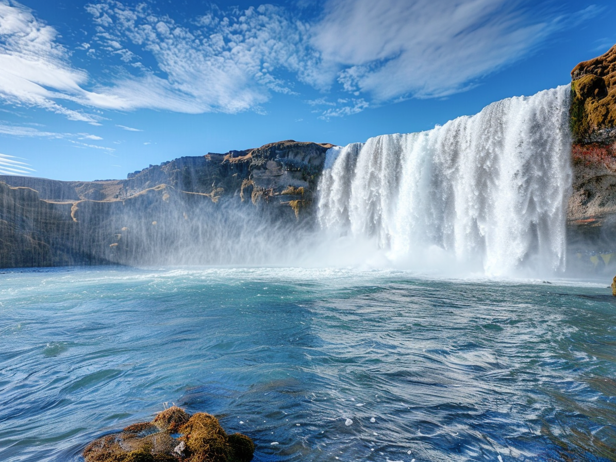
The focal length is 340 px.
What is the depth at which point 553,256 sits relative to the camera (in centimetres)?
2148

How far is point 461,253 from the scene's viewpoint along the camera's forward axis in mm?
24001

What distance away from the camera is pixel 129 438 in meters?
3.56

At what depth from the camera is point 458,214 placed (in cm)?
2390

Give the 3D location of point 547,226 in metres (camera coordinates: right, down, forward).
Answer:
(14.58, -0.28, 20.87)

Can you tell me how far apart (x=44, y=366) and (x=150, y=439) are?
446 centimetres

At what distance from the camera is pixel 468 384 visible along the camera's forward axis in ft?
17.5

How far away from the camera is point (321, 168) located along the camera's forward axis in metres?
36.0

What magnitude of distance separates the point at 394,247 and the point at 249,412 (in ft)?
80.7

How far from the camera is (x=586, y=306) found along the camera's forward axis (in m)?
11.5

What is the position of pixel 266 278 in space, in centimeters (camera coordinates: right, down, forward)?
(-266, 303, 2189)

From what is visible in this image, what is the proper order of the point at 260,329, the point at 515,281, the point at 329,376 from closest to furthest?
the point at 329,376, the point at 260,329, the point at 515,281

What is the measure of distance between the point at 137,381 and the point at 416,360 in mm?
4914

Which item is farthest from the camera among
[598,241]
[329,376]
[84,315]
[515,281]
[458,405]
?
[598,241]

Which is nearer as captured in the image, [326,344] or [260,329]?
[326,344]

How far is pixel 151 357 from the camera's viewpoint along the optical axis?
6763 mm

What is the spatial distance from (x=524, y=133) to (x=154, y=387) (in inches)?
882

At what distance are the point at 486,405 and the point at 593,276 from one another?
26.0 m

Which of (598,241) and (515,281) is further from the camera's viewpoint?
(598,241)

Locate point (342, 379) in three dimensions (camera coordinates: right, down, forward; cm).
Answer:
(56, 242, 556)

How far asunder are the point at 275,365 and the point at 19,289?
61.5ft

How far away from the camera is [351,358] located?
655 cm

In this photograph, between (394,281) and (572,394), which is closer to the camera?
(572,394)
